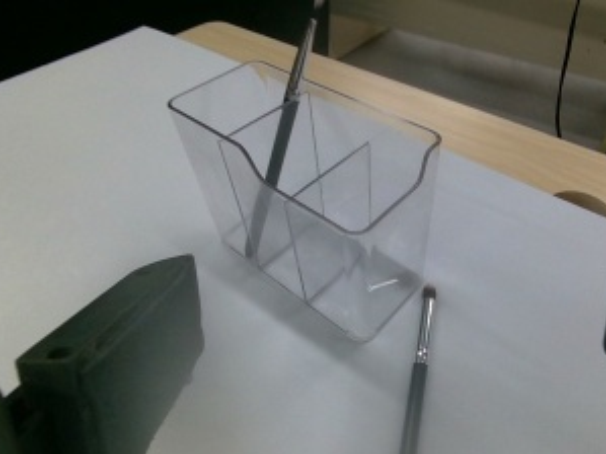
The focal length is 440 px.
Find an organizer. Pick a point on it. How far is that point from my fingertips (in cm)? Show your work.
Where the fingertips would meet: at (398, 268), depth ≈ 11.2 cm
Organizer: at (325, 219), depth ≈ 18.0 cm
Ahead = object depth - fingertip depth = 18.0 - 11.2 = 6.8 cm
Right of the fingertips ≈ -2.5 cm
Down from the fingertips ≈ -1.6 cm
Total distance = √(ahead² + right² + down²) = √(6.8² + (-2.5)² + (-1.6)²) = 7.4 cm
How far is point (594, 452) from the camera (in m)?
0.196
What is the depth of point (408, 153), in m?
0.210
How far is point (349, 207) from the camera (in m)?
0.238
